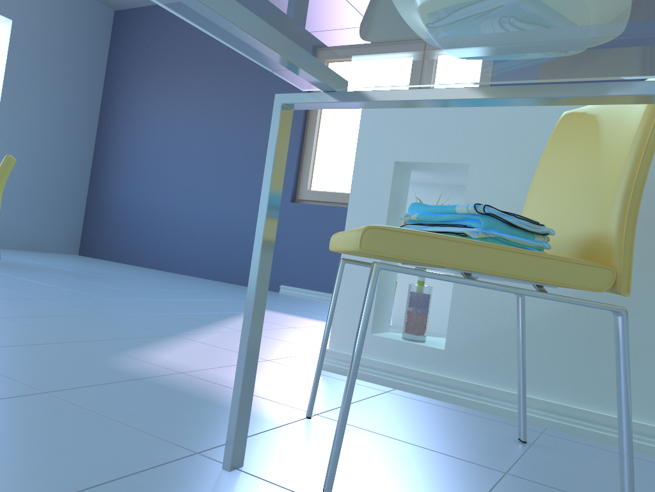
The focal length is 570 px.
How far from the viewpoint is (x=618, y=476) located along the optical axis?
105 cm

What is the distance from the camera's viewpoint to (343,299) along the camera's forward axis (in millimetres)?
1647

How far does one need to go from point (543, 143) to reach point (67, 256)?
4.87 m

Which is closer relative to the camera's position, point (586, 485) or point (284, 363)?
point (586, 485)

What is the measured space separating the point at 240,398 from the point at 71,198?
5365 millimetres

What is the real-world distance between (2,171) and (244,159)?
5.84 feet

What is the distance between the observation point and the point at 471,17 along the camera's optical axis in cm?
56

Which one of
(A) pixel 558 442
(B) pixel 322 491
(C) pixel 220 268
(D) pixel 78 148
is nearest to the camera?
(B) pixel 322 491

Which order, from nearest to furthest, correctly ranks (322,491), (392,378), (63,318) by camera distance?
(322,491) → (392,378) → (63,318)

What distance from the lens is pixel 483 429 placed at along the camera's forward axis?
1244 mm

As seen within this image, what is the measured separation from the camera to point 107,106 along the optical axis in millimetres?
5678

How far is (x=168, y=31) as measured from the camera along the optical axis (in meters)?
5.33

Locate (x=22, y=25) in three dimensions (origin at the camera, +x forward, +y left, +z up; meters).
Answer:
(4.99, 2.68, 1.93)

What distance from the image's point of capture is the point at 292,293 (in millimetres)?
4356

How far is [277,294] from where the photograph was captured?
4.26 meters

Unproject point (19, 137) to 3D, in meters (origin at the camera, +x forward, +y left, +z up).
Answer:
(5.07, 2.75, 0.97)

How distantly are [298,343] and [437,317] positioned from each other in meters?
0.53

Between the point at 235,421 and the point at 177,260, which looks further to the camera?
the point at 177,260

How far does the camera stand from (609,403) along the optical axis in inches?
50.4

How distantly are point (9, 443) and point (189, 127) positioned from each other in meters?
4.54

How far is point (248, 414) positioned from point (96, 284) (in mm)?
2571

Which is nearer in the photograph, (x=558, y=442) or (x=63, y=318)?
(x=558, y=442)

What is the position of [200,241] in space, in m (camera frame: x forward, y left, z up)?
(4.89, 1.10, 0.04)
